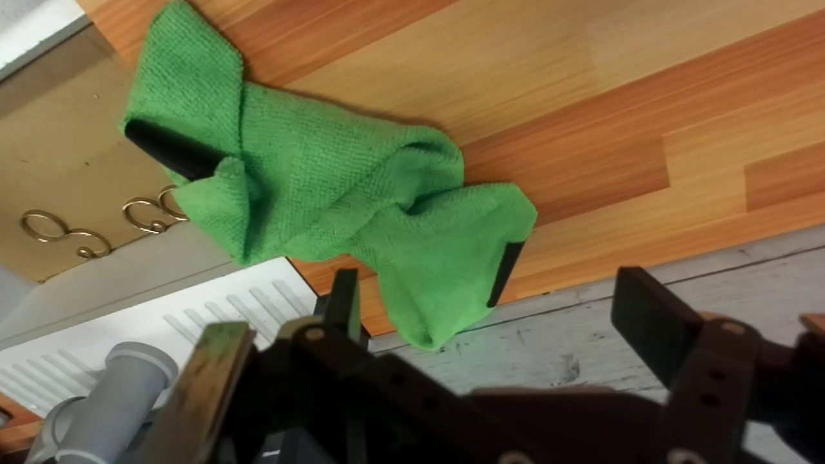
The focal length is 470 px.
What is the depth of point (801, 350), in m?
0.11
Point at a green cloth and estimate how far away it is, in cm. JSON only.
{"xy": [309, 148], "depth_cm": 20.2}
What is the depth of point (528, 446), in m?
0.07
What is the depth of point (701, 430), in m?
0.07
